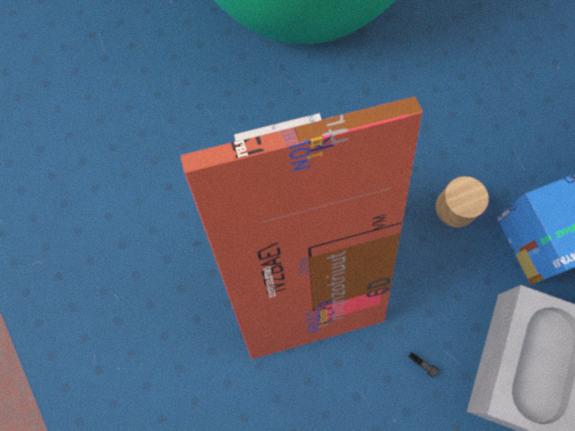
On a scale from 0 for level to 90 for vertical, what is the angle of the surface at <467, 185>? 0°
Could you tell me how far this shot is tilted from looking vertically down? 16°
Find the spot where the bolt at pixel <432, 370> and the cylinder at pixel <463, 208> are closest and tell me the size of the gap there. 9.7 centimetres
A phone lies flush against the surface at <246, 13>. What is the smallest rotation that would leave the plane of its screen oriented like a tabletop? 76°
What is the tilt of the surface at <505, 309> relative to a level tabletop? 90°
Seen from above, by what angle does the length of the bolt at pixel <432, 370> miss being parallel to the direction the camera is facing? 55°
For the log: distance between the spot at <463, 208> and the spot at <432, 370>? 11.3 centimetres
